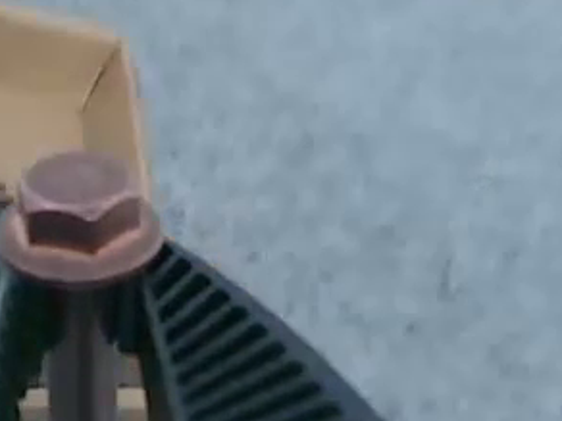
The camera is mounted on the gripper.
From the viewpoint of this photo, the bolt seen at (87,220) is 10.5 cm away.
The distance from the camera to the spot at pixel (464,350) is 40.1 cm.
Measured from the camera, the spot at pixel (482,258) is 43.4 cm away.
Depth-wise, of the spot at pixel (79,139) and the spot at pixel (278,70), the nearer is the spot at pixel (79,139).
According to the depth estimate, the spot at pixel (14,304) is 10.4 cm from the camera.
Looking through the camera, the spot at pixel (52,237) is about 10.7 cm away.
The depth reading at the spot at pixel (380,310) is 39.1 cm.
